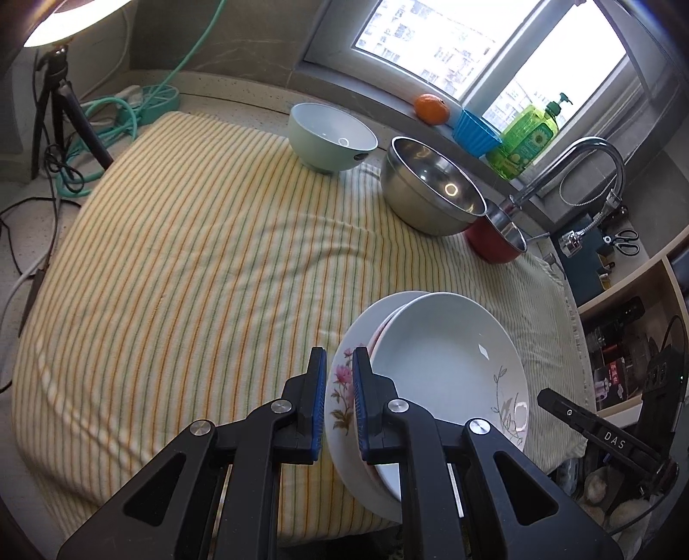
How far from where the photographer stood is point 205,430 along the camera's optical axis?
62mm

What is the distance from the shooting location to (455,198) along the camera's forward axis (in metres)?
0.319

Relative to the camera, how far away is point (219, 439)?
64mm

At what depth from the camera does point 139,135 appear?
0.254 m

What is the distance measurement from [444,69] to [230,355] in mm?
675

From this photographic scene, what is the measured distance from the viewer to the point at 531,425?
0.257 metres

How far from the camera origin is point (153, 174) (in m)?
0.202

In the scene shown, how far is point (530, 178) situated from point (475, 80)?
0.363 metres

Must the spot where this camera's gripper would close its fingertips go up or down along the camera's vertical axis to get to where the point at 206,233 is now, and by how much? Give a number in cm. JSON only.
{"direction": "up", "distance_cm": 7.9}

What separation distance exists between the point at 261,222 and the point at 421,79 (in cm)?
52.8

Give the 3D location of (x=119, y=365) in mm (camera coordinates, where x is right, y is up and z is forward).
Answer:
(-152, -55, 129)

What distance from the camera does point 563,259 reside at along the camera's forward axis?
56.6 cm

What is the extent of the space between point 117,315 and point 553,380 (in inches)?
22.63

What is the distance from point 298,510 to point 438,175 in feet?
1.315

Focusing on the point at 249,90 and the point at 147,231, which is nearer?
the point at 147,231

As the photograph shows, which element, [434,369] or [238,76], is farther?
[238,76]

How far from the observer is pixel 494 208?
37.3 cm

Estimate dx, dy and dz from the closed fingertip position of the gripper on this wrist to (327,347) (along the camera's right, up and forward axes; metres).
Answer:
(-0.009, -0.013, 0.071)

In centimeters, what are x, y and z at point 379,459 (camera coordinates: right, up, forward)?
(1.2, -5.1, 6.6)

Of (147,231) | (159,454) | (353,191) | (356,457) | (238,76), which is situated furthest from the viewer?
(238,76)

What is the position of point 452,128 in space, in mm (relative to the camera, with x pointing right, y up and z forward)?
(273, 381, 514)

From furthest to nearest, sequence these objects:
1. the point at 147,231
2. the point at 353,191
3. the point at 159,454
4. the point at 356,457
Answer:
the point at 353,191, the point at 147,231, the point at 356,457, the point at 159,454

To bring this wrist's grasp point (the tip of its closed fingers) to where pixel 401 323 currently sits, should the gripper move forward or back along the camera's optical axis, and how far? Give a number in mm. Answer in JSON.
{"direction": "forward", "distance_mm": 50}

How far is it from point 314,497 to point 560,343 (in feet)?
1.683

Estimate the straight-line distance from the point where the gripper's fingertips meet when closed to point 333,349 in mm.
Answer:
74

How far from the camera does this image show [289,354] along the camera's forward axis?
0.616 feet
